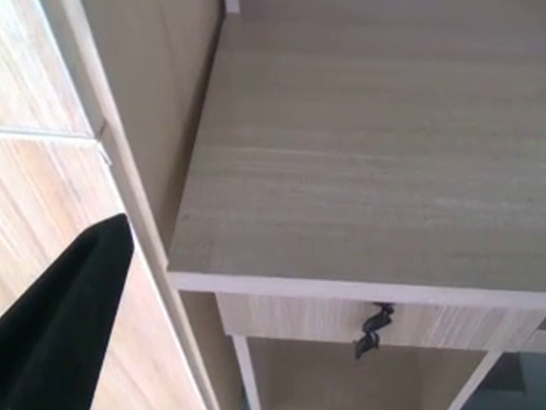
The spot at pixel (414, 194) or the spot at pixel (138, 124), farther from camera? The spot at pixel (414, 194).
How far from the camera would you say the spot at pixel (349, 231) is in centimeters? 44.4 centimetres.
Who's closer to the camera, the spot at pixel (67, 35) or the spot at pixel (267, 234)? The spot at pixel (67, 35).
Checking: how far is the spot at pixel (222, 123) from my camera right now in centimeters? 51.9 centimetres.
